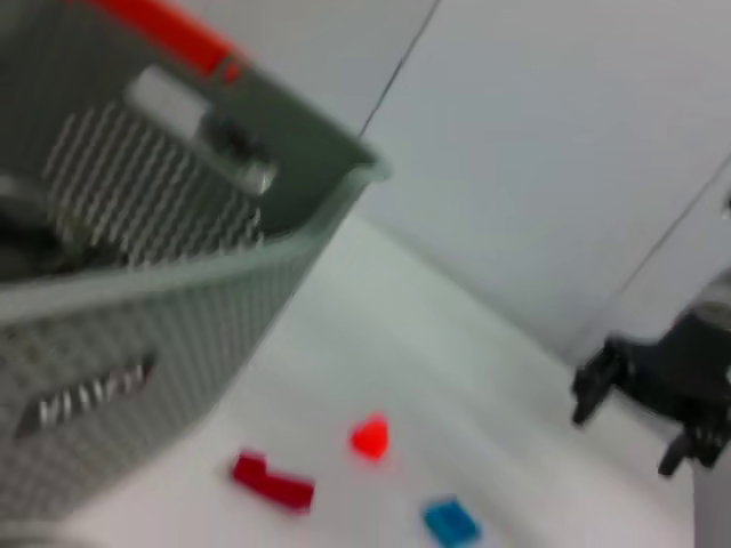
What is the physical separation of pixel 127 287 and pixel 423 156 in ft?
2.460

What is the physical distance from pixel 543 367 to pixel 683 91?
35.4 cm

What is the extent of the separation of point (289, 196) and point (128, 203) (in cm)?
11.5

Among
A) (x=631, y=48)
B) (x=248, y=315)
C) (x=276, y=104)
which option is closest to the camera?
(x=248, y=315)

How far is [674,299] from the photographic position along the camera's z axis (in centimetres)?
84.5

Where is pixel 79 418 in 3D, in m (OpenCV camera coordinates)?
(-0.097, 0.048, 0.243)

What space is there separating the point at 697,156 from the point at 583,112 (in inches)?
5.43

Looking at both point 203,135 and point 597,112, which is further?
point 597,112

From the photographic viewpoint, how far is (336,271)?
2.424 feet

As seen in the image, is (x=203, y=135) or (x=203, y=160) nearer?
(x=203, y=160)

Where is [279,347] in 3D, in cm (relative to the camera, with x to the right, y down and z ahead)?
(-6.2, 5.3, 54.0)

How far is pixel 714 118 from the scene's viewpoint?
795 millimetres

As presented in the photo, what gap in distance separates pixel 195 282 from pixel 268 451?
0.228 metres

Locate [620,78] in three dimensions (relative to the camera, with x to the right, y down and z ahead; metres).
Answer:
(0.306, -0.235, 0.820)

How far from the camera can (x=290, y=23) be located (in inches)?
28.91

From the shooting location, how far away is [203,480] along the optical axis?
0.380m

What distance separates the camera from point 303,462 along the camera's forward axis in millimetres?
439

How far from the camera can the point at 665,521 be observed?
0.658 metres

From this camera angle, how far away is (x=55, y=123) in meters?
0.442

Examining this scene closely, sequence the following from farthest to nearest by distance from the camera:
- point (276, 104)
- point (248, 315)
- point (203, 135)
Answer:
point (203, 135), point (276, 104), point (248, 315)

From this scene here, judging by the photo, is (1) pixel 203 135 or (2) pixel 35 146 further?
(1) pixel 203 135

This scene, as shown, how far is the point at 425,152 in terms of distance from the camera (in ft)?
2.996

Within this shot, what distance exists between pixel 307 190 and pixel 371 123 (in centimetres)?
56.6
